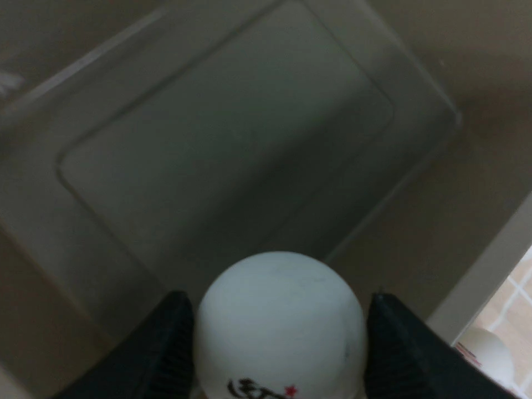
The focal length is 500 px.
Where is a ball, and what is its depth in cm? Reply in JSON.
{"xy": [280, 344], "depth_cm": 9.8}
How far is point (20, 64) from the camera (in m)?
0.22
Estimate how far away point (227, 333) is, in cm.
10.2
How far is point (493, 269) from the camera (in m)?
0.20
